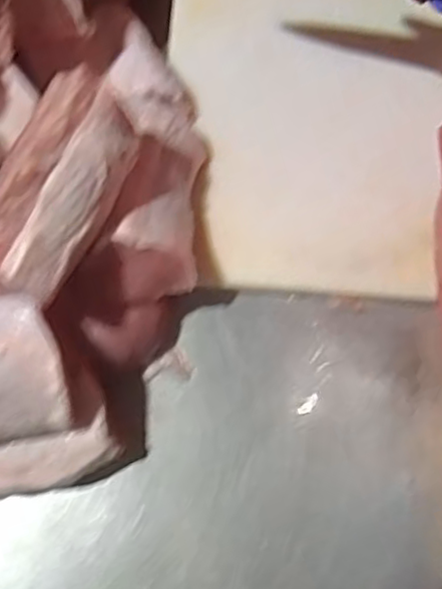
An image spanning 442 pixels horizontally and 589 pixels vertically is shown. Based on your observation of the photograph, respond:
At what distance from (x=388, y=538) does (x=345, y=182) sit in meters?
0.335

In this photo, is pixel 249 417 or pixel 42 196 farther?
pixel 249 417

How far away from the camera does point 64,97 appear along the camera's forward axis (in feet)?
1.653

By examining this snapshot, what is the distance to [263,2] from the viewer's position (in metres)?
0.703

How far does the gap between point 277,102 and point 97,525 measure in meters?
0.439

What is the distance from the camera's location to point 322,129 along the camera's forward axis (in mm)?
695

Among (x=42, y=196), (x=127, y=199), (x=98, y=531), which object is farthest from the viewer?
(x=98, y=531)

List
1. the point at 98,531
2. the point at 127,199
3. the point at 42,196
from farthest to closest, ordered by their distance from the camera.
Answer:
the point at 98,531 → the point at 127,199 → the point at 42,196

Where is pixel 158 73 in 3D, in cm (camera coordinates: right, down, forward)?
(-5.9, -20.8, 65.3)

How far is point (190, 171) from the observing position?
630mm

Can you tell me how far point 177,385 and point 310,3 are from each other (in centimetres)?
40.7

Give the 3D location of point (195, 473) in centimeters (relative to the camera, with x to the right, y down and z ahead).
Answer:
(-2.3, 16.4, 63.0)

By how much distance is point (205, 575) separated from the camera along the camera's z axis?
0.609 meters

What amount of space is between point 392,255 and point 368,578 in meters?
0.293

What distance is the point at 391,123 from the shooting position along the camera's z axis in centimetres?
69.2

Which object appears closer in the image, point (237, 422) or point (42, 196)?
point (42, 196)

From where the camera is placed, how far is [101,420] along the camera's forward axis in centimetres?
56.6

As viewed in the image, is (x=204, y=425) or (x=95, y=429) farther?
(x=204, y=425)

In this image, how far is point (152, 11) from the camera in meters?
0.769

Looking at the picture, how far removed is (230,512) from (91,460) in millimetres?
142

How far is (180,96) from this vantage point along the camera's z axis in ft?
2.175

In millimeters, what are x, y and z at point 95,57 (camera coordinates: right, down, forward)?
(-122, -231, 675)

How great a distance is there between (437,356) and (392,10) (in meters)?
0.352
